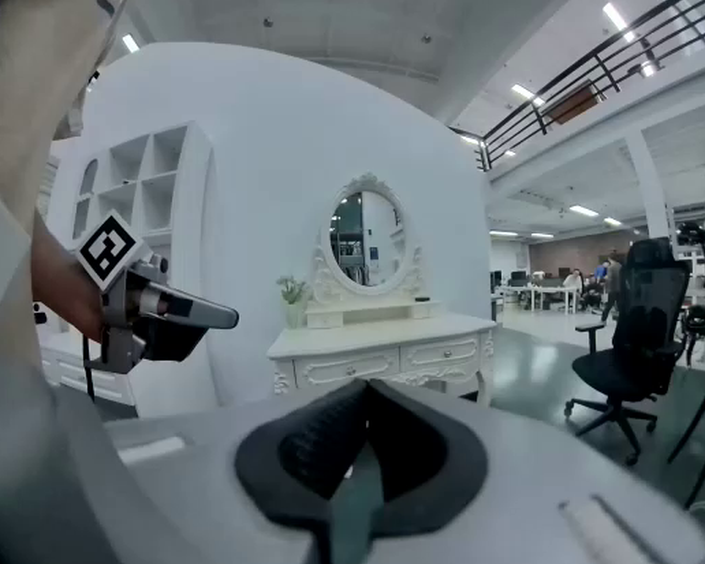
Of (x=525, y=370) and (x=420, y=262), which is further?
(x=525, y=370)

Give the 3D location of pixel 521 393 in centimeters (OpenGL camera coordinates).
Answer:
(146.8, -101.1, -136.2)

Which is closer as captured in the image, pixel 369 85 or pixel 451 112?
pixel 369 85

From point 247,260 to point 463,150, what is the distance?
1735 millimetres

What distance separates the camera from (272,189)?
1117 millimetres

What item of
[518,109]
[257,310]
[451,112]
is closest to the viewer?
[257,310]

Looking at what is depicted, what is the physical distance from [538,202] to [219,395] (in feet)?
17.768

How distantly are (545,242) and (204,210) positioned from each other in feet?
21.965

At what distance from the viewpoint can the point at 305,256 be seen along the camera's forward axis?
45.29 inches

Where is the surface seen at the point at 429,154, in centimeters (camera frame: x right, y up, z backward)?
(53.9, 90.7, -126.2)

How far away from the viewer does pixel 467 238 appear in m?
1.314

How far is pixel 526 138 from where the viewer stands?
2.236 m

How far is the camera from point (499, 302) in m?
4.523

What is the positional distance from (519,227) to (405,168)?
4.640m

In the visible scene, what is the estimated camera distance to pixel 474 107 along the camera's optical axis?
3.503 metres

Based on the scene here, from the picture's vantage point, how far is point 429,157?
1.262 m

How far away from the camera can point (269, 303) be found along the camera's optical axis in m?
1.126

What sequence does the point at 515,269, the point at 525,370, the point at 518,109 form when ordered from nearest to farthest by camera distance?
1. the point at 525,370
2. the point at 518,109
3. the point at 515,269

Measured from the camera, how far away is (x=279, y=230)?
44.45 inches

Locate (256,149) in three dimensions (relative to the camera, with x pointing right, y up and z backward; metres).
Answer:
(-0.611, 0.816, -1.096)

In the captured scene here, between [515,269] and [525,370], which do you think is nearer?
[525,370]

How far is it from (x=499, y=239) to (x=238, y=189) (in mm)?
5475

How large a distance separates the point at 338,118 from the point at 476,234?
4.155ft
